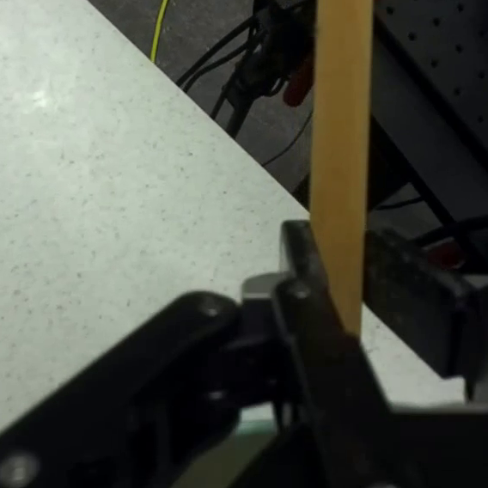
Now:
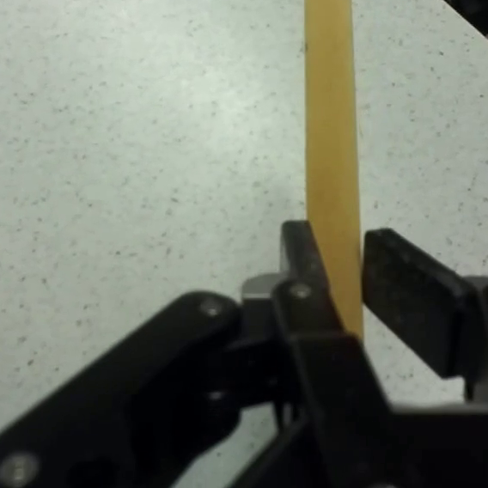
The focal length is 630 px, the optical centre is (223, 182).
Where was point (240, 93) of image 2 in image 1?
[1, 201]
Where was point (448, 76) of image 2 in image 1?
[196, 174]
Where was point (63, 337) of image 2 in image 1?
out of view
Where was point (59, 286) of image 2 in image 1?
out of view
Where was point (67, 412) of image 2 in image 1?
on the gripper
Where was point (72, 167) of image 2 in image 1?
out of view
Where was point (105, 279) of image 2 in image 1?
out of view
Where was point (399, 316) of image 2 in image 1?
on the gripper
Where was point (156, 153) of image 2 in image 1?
out of view
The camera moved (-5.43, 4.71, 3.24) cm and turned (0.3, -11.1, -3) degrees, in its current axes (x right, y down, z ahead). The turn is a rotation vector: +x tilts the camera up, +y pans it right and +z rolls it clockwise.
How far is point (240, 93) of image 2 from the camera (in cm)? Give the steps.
Same point in image 1: (1, 201)
Lens distortion: small
Corrected for the turn = (1, 201) rotated by (-0.3, 11.1, 3) degrees = (130, 195)
Shift in x = 130 - 240 = -110 px
Pixels from centre = 130 - 223 = -93 px
Depth = (focal length * move right - pixels from centre * move ahead) / shift = (630 * (-5.43) - (-93) * 3.24) / (-110) = (-3420.9 - (-301.32)) / (-110) = -3119.58 / (-110) = 28.4 cm
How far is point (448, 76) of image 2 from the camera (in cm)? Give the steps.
Same point in image 1: (196, 174)
Lens distortion: small
Corrected for the turn = (196, 174) rotated by (-0.3, 11.1, 3) degrees = (319, 179)
Shift in x = 319 - 448 = -129 px
Pixels from centre = 319 - 223 = 96 px
Depth = (focal length * move right - pixels from centre * move ahead) / shift = (630 * (-5.43) - 96 * 3.24) / (-129) = (-3420.9 - 311.04) / (-129) = -3731.94 / (-129) = 28.9 cm
